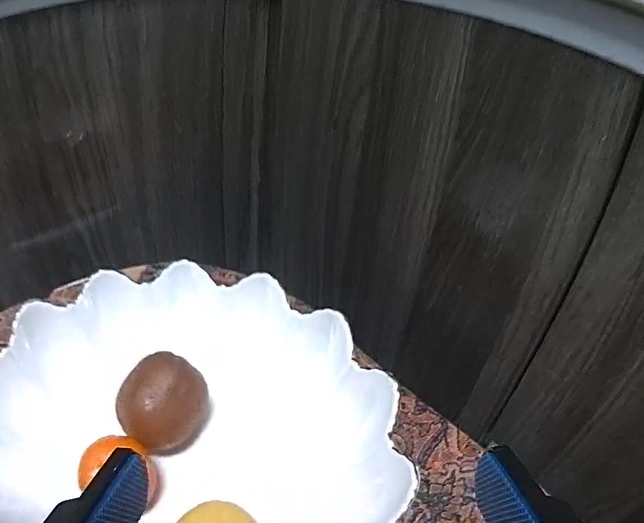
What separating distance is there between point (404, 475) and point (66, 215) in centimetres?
41.0

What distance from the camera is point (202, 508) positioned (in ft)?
0.637

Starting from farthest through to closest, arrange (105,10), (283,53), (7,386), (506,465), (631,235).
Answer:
(283,53), (105,10), (7,386), (631,235), (506,465)

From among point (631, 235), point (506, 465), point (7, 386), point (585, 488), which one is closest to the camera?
point (506, 465)

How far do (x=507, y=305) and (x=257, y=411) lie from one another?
0.190 m

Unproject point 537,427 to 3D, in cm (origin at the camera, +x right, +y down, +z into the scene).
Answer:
(16.8, 12.3, 30.9)

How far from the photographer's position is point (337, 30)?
14.25 inches

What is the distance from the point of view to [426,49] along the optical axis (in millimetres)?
296

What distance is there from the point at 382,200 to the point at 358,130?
64 millimetres

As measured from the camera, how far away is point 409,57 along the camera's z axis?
1.019 feet

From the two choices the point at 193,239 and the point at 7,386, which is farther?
the point at 193,239

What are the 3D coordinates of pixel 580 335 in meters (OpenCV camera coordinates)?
(0.170, 0.044, 0.264)

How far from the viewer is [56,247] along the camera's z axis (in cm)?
43.6

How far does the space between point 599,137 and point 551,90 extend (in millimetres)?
40

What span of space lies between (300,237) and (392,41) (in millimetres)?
251

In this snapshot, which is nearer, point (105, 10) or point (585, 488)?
point (585, 488)

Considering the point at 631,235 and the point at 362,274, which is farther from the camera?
the point at 362,274

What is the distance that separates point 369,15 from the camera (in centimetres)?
32.7

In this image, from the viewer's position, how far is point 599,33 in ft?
0.639

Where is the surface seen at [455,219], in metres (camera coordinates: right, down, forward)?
(0.097, -0.032, 0.326)

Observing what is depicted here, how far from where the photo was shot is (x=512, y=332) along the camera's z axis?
0.309 meters

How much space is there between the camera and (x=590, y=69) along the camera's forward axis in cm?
20.8

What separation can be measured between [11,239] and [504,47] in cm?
46.6
